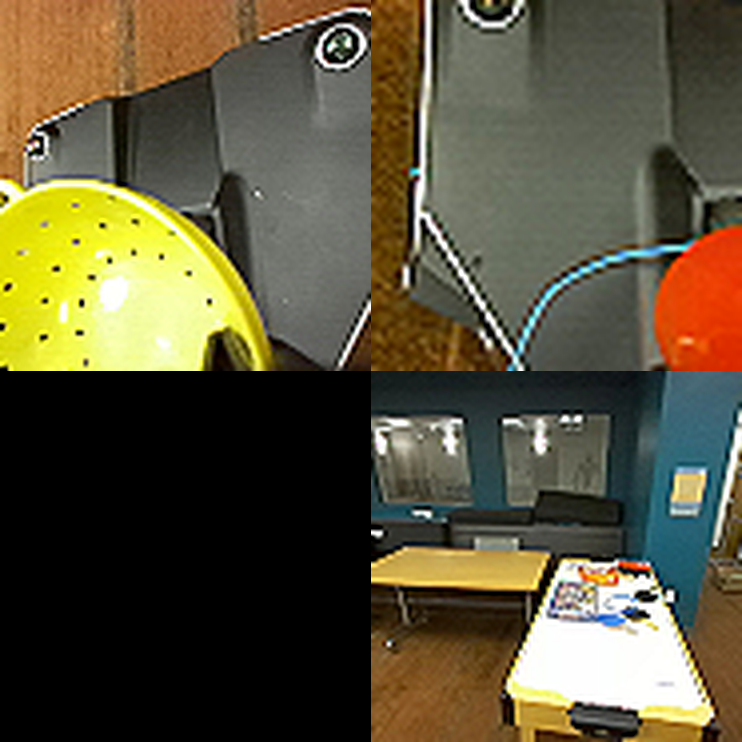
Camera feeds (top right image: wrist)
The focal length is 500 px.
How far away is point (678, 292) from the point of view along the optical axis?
0.174 m

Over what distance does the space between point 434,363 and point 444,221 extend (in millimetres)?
361

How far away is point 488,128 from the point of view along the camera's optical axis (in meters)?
0.428

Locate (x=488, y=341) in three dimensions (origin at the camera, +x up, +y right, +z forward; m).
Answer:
(-0.128, -0.055, 0.415)

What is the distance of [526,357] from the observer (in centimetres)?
40.6

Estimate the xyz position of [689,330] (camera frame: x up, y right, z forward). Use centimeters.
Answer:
(-4.6, 4.2, 15.4)

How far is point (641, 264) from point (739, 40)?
0.923 feet

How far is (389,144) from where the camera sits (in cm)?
69.3

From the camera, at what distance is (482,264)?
411 millimetres

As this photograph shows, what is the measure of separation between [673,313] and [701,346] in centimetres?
2.6

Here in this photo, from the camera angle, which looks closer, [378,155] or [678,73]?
[678,73]

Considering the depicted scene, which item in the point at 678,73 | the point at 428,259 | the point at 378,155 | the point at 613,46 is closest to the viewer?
the point at 428,259

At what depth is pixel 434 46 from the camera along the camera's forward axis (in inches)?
16.88

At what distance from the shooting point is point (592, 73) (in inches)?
17.71

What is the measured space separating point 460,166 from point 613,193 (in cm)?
13.3

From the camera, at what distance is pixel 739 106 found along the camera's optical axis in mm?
513

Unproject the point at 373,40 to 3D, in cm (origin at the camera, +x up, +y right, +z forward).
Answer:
(19.9, -25.0, 69.4)

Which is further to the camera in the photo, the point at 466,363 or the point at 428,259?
the point at 466,363

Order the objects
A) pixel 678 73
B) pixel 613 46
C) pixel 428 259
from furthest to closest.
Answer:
1. pixel 678 73
2. pixel 613 46
3. pixel 428 259

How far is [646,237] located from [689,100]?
159mm

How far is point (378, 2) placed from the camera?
698mm

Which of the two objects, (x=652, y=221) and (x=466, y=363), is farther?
(x=466, y=363)

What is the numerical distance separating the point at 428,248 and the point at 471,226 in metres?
0.038
